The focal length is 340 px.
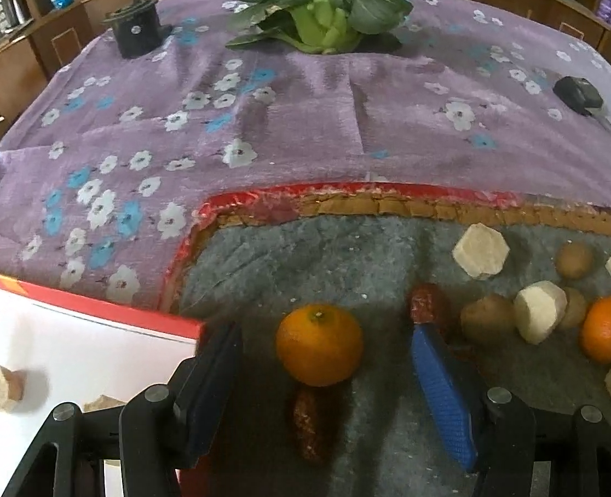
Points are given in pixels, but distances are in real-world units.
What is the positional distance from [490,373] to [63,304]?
0.671 feet

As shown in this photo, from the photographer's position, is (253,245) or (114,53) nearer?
(253,245)

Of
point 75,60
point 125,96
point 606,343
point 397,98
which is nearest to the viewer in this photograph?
point 606,343

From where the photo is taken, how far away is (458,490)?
4.02 inches

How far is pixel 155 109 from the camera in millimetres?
247

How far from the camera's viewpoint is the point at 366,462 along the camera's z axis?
0.11 metres

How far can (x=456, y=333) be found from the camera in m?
0.13

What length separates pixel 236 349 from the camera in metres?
0.11

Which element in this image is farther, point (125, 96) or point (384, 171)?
point (125, 96)

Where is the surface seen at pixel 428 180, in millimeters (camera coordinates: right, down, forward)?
(71, -40, 183)

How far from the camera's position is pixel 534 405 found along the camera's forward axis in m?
0.12

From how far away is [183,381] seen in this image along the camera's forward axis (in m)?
0.08

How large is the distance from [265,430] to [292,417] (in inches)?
0.57

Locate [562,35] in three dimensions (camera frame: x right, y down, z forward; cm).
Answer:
(43.1, -36.8, 36.2)

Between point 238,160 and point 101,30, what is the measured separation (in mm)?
1312

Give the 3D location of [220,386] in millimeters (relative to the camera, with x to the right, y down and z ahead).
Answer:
(-25, 40, 91)

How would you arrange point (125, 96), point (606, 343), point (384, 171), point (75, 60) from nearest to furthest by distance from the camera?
point (606, 343), point (384, 171), point (125, 96), point (75, 60)

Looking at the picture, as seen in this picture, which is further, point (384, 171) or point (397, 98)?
point (397, 98)

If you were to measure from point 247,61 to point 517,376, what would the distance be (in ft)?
1.05

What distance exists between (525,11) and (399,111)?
1.28 meters

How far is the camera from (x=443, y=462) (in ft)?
0.36

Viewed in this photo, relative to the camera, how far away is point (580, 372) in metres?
0.12

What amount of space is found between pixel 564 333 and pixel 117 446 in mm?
195
